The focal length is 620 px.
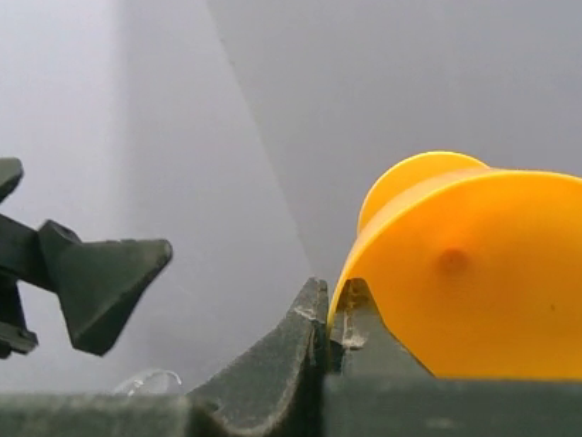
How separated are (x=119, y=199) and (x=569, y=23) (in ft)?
1.978

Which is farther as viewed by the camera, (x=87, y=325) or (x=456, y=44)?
(x=456, y=44)

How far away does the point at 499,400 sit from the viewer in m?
0.032

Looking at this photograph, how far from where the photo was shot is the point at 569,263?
0.162 m

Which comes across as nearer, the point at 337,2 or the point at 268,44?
the point at 337,2

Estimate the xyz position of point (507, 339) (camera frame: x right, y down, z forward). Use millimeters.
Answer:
(65, 36, 178)

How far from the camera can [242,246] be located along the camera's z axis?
982mm

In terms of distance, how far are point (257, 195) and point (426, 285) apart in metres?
0.809

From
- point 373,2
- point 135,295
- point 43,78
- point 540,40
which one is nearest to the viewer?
point 135,295

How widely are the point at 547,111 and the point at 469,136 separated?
4.15 inches

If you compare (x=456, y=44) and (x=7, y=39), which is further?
(x=7, y=39)

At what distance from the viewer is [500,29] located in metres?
0.585

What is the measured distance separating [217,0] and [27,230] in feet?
1.930

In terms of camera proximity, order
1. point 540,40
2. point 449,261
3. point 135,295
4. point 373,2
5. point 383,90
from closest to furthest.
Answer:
point 449,261 → point 135,295 → point 540,40 → point 373,2 → point 383,90

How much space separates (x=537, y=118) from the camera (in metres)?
0.601

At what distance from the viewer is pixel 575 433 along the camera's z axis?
0.100 ft

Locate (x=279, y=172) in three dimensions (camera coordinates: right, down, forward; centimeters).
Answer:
(-1.5, -7.4, 99.2)

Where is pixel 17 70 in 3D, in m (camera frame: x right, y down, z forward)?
(-0.322, -0.177, 0.773)

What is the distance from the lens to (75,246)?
37.9 centimetres

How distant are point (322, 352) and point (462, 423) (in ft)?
0.221

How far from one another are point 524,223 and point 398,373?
3.89 inches

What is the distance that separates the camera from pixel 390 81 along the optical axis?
0.726 m

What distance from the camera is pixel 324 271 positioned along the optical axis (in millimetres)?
1045
